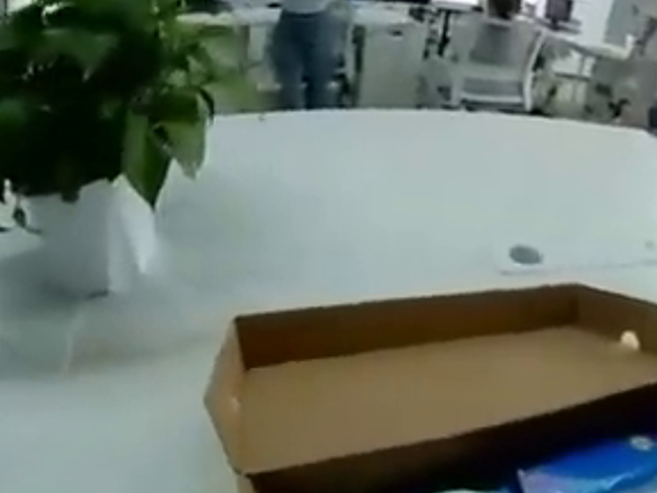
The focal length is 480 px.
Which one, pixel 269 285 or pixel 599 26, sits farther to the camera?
pixel 599 26

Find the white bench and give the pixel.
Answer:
[82, 471]

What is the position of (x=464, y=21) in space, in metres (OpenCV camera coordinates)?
(0.682, -1.317, 2.507)

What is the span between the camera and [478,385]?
28.3cm

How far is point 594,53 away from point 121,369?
4056mm

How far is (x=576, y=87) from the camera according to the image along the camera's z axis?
3982 millimetres

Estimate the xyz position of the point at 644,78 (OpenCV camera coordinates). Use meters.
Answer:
(2.291, -1.416, 3.002)

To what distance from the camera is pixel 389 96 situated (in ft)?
10.351

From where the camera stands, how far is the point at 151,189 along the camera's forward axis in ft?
1.130

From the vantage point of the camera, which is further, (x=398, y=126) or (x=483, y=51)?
(x=483, y=51)

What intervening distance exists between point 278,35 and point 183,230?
2364 millimetres

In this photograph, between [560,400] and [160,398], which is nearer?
[560,400]

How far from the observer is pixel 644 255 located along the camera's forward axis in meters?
0.532

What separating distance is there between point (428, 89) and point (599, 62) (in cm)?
194.6

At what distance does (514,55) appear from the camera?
2.469 metres

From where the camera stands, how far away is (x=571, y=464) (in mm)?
231

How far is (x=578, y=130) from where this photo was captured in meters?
0.995

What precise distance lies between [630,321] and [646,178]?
611 millimetres
